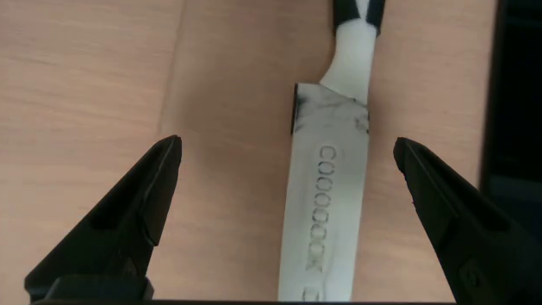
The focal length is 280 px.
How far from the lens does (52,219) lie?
182mm

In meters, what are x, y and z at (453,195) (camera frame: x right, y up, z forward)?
(0.065, -0.015, 0.100)

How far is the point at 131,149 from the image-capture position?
18.8 cm

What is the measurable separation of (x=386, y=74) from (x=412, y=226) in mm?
103

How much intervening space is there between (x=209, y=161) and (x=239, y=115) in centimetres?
3.6

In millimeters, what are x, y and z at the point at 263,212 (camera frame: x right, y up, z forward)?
(-5, -39, 184)

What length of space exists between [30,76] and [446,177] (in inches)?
10.15

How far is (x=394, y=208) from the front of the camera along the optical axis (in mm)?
185

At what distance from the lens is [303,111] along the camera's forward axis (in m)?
0.178

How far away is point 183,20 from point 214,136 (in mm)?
89

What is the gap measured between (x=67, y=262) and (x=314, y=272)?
0.430 feet

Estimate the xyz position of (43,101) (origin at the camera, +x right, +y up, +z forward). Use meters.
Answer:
(-0.157, 0.035, 0.192)

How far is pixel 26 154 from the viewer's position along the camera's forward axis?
7.39 inches

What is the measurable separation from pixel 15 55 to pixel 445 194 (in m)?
0.273

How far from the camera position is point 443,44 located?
0.197m

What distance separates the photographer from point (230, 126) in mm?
191

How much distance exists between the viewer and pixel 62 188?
0.607 feet

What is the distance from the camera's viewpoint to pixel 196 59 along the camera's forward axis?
19.7 cm
